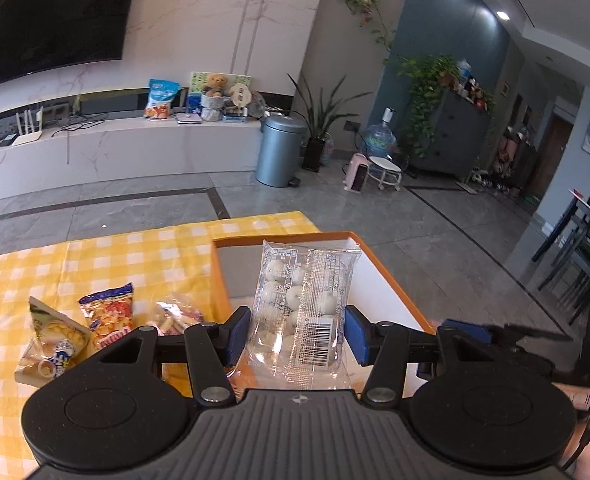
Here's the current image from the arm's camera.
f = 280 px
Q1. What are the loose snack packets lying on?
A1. A yellow and white checked cloth

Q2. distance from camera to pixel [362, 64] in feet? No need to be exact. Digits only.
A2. 6

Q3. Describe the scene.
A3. A black two-armed gripper holds a clear plastic packet of round white items above an open box with an orange rim. Other snack packets lie to the left on a checked cloth. Behind is a tiled living area with a TV, a long white ledge, a bin and potted plants.

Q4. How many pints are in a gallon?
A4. 8 pints

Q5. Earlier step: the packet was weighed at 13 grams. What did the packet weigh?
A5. 13 grams

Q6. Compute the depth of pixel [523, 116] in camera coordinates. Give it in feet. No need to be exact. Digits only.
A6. 11

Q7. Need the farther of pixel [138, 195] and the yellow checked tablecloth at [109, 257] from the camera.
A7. pixel [138, 195]

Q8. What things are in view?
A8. Snack packets, a box, a gripper, a TV, a bin, plants, a router, a water bottle

